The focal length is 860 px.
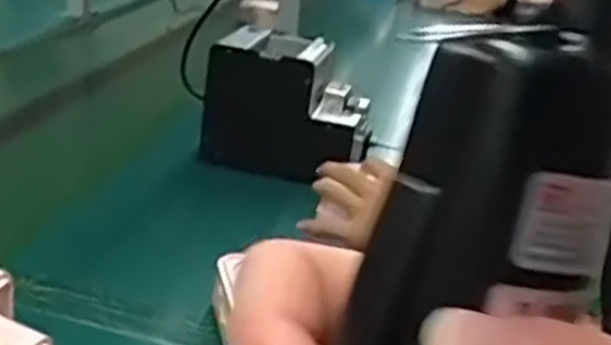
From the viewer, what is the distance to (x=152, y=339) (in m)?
0.652

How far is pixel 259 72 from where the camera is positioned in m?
0.967

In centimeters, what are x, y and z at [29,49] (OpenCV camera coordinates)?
(-57.7, -25.8, 177.9)

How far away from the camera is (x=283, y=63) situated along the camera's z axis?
3.168 ft

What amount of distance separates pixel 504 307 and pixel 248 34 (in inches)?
35.42

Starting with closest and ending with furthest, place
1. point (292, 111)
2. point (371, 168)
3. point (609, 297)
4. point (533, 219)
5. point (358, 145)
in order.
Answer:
point (533, 219) → point (609, 297) → point (371, 168) → point (292, 111) → point (358, 145)

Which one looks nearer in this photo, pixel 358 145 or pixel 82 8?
pixel 358 145

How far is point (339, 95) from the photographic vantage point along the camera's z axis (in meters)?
1.013

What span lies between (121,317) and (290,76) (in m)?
0.385

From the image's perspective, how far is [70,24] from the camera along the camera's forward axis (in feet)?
5.587

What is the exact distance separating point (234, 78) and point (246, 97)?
0.025 metres

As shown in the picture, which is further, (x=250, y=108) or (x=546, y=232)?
(x=250, y=108)

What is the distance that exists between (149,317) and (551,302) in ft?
1.876

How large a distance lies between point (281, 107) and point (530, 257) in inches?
32.81

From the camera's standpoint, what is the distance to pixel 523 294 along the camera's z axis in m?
0.145

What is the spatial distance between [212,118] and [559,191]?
0.863 m

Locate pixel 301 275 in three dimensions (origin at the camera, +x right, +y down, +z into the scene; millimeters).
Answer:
(-1, 21, 174)

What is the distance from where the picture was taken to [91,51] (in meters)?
1.850

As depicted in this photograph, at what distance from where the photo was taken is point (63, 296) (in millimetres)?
683

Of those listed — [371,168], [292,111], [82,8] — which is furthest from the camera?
[82,8]

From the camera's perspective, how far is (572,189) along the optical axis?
0.144m

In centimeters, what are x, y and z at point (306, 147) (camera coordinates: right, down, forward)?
(0.0, -2.8, 98.0)
